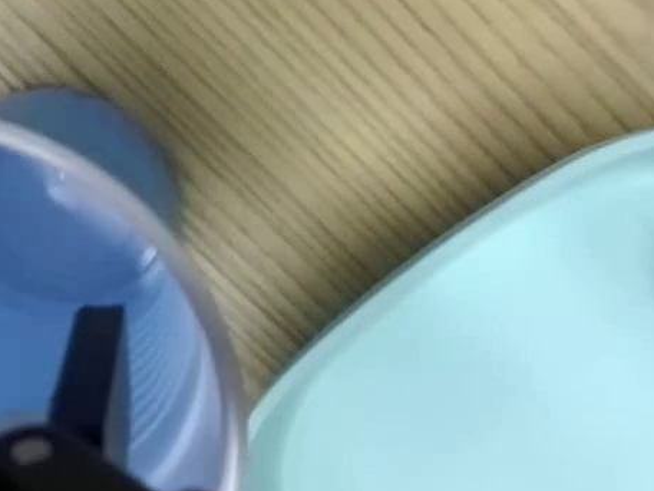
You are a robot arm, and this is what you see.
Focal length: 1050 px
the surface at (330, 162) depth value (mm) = 256
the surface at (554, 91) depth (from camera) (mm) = 254
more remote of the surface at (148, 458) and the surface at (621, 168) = surface at (621, 168)
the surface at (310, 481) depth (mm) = 279
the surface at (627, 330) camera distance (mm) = 270
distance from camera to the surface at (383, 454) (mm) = 277
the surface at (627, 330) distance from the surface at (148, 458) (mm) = 139
